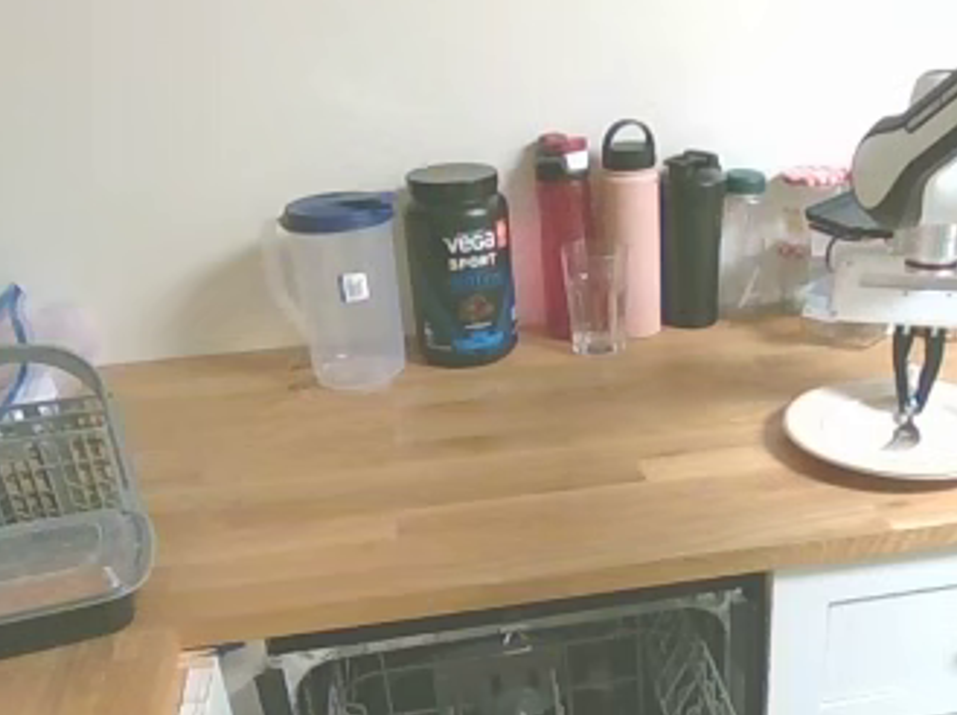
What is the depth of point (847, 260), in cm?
118.7
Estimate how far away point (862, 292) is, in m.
1.199
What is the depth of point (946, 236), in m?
1.135
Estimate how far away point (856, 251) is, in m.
1.188
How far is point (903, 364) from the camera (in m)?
1.234
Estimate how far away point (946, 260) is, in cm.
114.7
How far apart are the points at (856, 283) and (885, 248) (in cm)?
4.6
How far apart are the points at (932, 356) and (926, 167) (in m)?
0.298
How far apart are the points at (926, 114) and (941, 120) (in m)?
0.019
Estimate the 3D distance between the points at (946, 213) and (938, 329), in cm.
20.1
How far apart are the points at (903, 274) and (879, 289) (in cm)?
2.7
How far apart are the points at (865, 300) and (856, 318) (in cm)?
2.1
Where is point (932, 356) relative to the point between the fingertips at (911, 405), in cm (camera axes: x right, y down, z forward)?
1.1, -4.9, -3.9
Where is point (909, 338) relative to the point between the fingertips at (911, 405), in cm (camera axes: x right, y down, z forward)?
-1.4, -6.7, -4.4
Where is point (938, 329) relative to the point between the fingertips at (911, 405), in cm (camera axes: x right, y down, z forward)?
1.4, -7.5, -5.3
